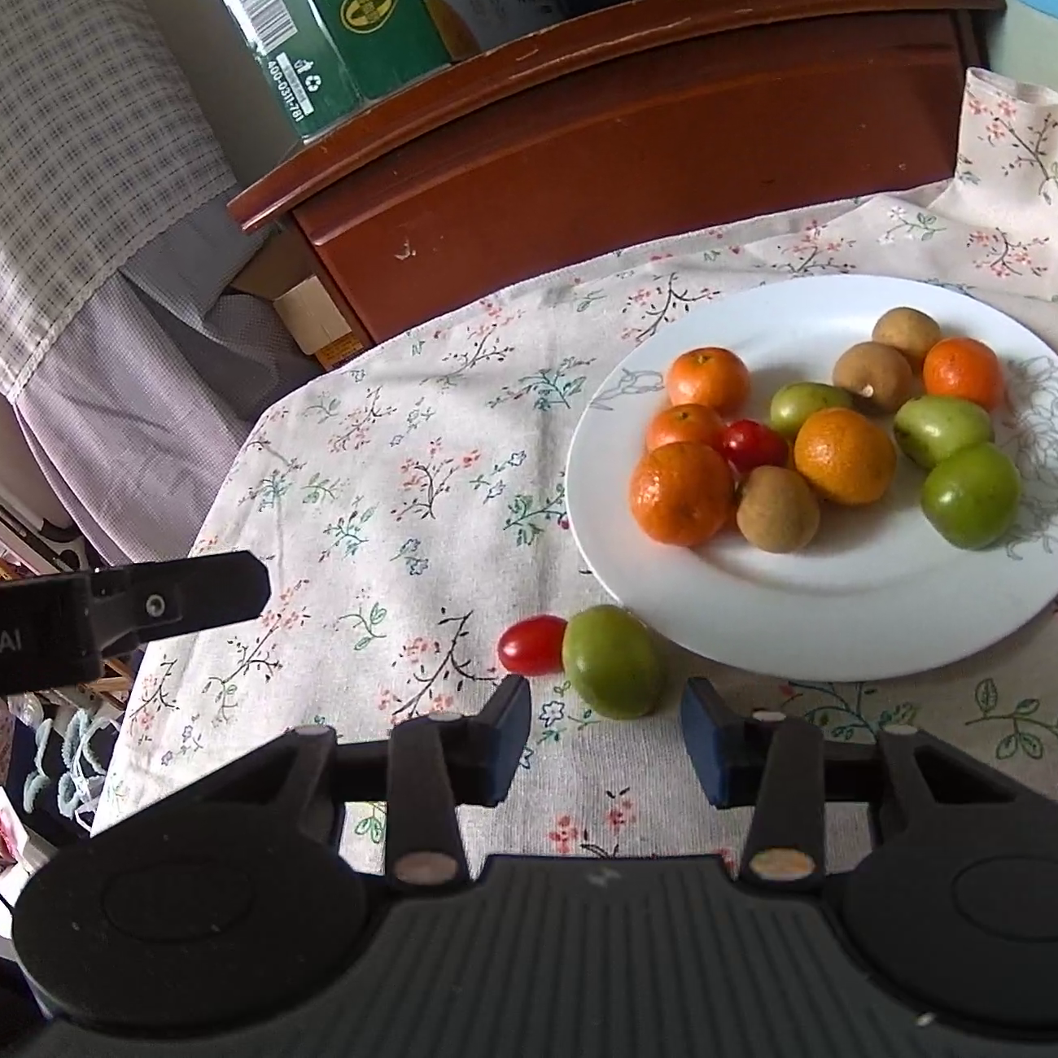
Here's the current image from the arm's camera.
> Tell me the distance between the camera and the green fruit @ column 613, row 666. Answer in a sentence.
It's about 16.5 cm away.
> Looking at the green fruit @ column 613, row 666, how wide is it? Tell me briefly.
Best guess: 2.6 cm.
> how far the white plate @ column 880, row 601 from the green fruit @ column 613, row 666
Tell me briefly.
Close to 7.9 cm.
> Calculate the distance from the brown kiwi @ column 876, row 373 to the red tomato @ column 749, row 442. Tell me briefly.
Looks like 6.0 cm.
